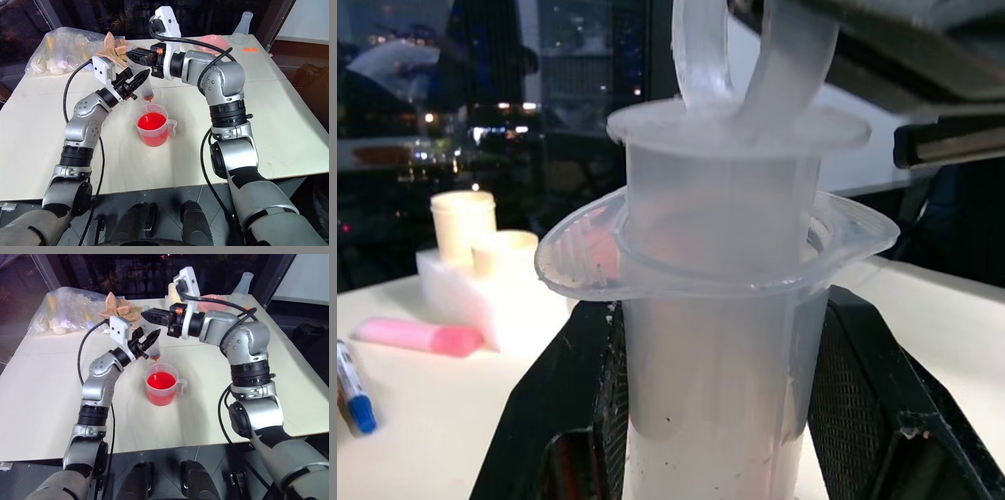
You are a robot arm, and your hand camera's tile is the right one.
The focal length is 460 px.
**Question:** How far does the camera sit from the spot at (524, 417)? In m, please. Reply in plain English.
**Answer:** That's 0.062 meters.

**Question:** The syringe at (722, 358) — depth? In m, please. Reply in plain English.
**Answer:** Its depth is about 0.074 meters.

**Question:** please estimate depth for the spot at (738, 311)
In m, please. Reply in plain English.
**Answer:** Its depth is about 0.070 meters.

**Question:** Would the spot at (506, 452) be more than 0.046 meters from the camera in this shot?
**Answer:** yes

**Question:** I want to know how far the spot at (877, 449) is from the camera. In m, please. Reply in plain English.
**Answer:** It's 0.061 meters away.

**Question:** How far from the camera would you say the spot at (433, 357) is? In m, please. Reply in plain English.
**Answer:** It's about 0.409 meters away.

